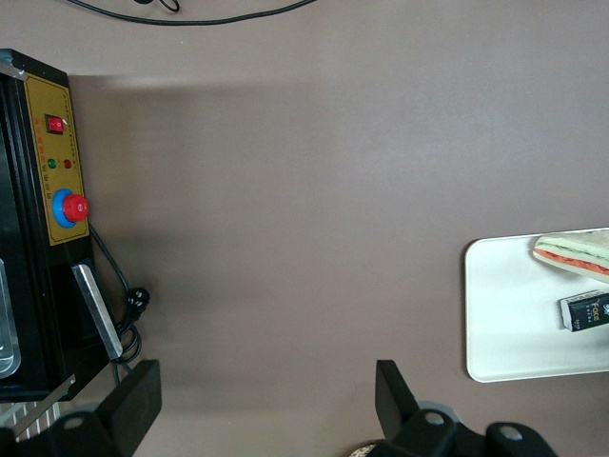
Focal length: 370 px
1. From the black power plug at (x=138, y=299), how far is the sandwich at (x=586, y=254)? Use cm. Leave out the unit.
67.6
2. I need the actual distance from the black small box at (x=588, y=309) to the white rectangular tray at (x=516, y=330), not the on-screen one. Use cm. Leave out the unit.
11.5
